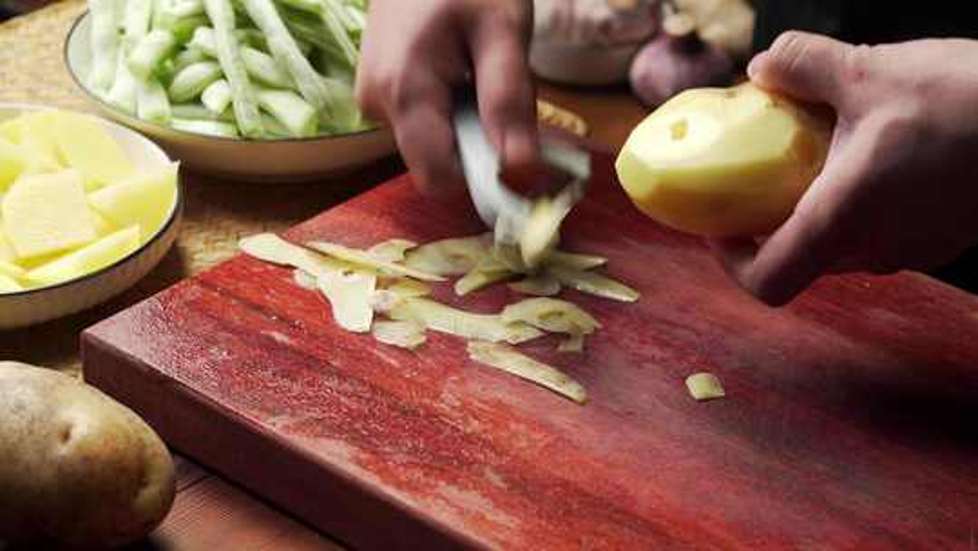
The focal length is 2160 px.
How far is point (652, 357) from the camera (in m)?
1.032
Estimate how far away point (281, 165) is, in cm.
118.8
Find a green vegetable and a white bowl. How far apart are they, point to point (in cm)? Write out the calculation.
Green vegetable: at (205, 127), depth ~ 118.8 cm
White bowl: at (239, 151), depth ~ 117.3 cm
Offset in the image plane ~ 2.5 cm
Depth offset = 118.8 - 117.3 = 1.5 cm
Total distance = sqrt(offset in the image plane**2 + depth offset**2) = sqrt(2.5**2 + 1.5**2) = 2.9 cm
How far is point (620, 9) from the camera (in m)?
1.392
